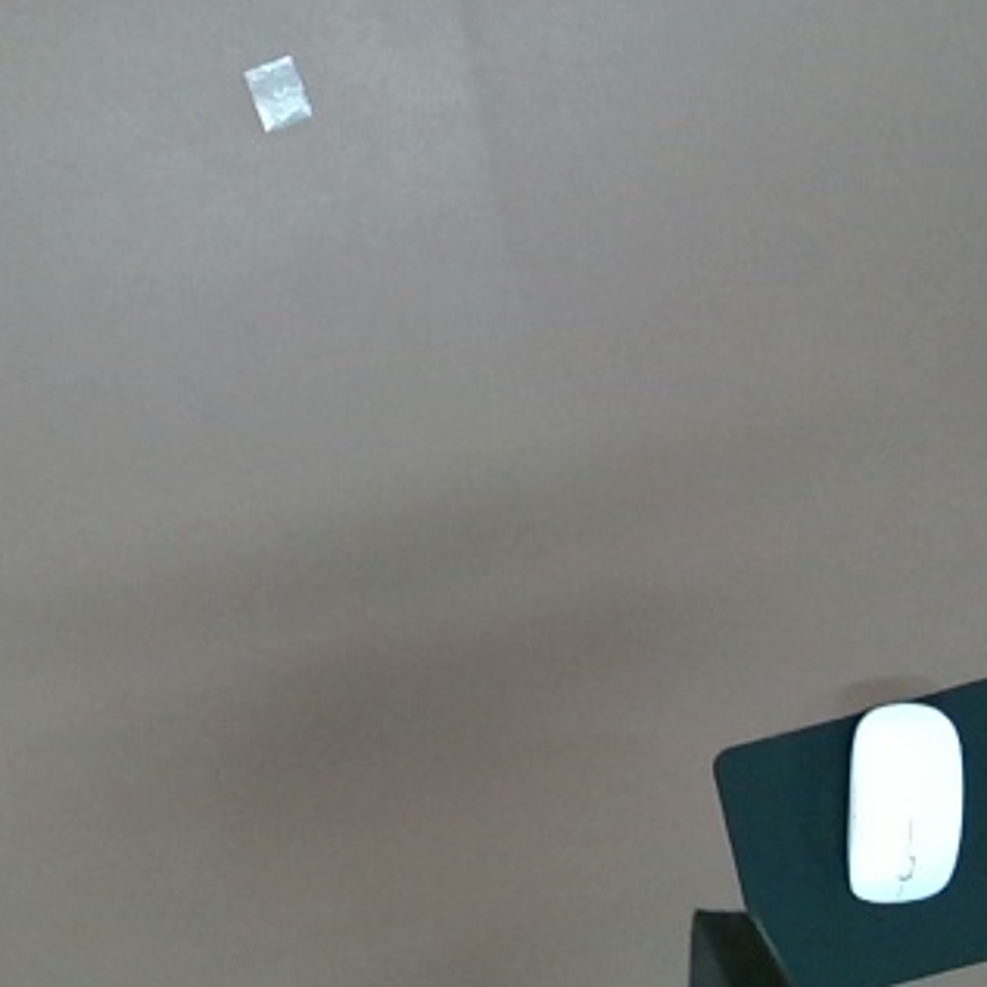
The object referred to as the white mouse is roughly 109 millimeters long.
The estimated distance from the small white scrap at pixel (x=281, y=98) to the white mouse at pixel (x=904, y=845) is 500 millimeters.
The real width of the white mouse is roughly 59 millimeters.
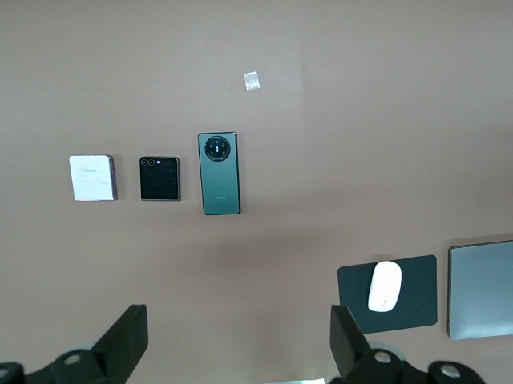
The object referred to as the phone at pixel (x=216, y=147) is roughly 153 millimeters long.
The real width of the phone at pixel (x=216, y=147) is roughly 72 millimeters.
